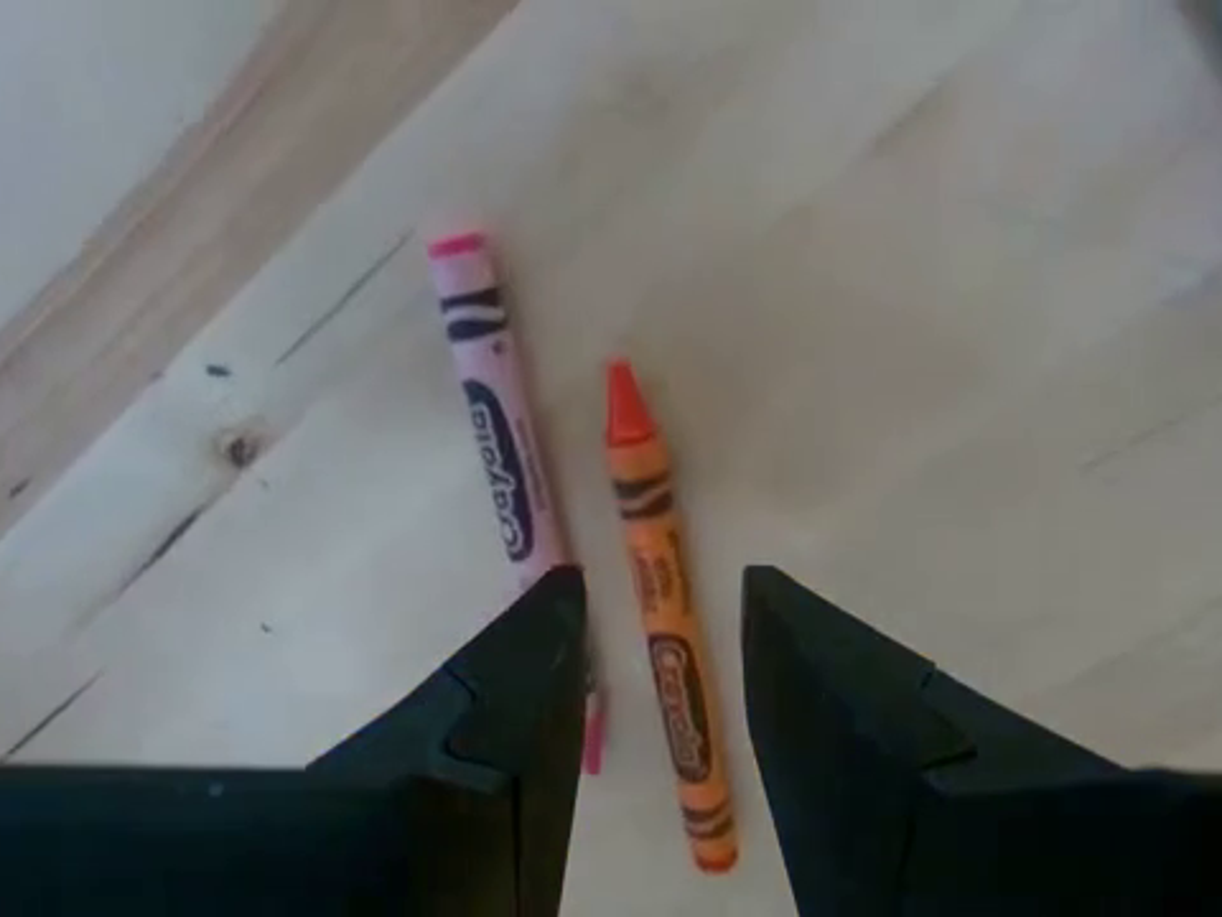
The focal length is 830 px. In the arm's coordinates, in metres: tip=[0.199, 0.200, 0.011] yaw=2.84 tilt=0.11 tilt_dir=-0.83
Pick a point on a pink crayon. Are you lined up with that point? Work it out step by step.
Pink crayon: pixel (464, 266)
Spot straight below the gripper: (673, 559)
Error right in the picture ≈ -0.030 m
Error up in the picture ≈ 0.043 m
Picture right, in the arm's axes = (cos(yaw), sin(yaw)) = (cos(2.84), sin(2.84)) = (-0.955, 0.297)
Picture up, in the arm's axes = (-sin(yaw), cos(yaw)) = (-0.297, -0.955)
Move = error right · picture right + error up · picture up = -0.030 · (-0.955, 0.297) + 0.043 · (-0.297, -0.955) = (0.016, -0.050) m
Goal = tip + move = (0.199, 0.200) + (0.016, -0.050) = (0.215, 0.150) m
Length of the move = √(0.016² + (-0.050)²) = 0.052 m
Lined up (within 0.02 m)? 0.052 ≥ 0.02, so no
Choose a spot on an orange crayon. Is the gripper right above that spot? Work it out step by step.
Orange crayon: pixel (637, 457)
Spot straight below the gripper: (673, 559)
Error right in the picture ≈ -0.006 m
Error up in the picture ≈ 0.016 m
Picture right, in the arm's axes = (cos(yaw), sin(yaw)) = (cos(2.84), sin(2.84)) = (-0.955, 0.297)
Picture up, in the arm's axes = (-sin(yaw), cos(yaw)) = (-0.297, -0.955)
Move = error right · picture right + error up · picture up = -0.006 · (-0.955, 0.297) + 0.016 · (-0.297, -0.955) = (0.001, -0.017) m
Goal = tip + move = (0.199, 0.200) + (0.001, -0.017) = (0.200, 0.183) m
Length of the move = √(0.001² + (-0.017)²) = 0.017 m
Lined up (within 0.02 m)? 0.017 < 0.02, so yes
